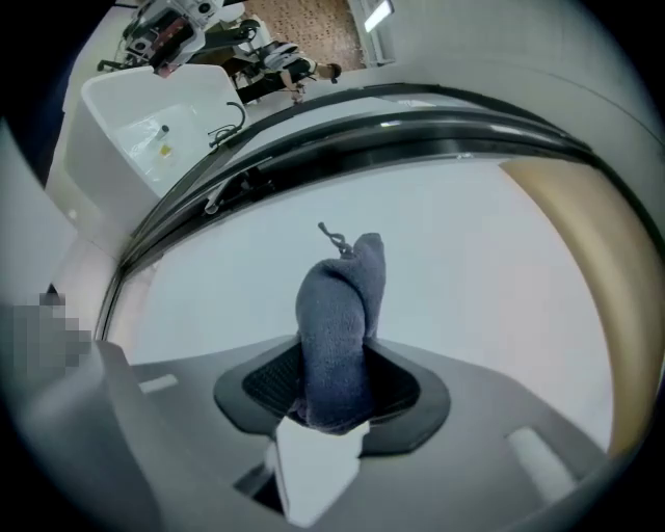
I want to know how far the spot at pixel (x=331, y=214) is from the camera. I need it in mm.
It's 197 millimeters away.
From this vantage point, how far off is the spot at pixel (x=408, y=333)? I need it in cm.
About 10.3 centimeters from the camera.
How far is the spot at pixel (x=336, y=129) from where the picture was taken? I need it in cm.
I'd say 26.3 centimeters.
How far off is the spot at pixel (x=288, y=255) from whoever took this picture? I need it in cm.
About 18.0 centimeters from the camera.
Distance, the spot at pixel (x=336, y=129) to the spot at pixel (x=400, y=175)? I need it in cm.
Looks like 17.7 centimeters.
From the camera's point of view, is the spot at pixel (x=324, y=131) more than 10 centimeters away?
yes
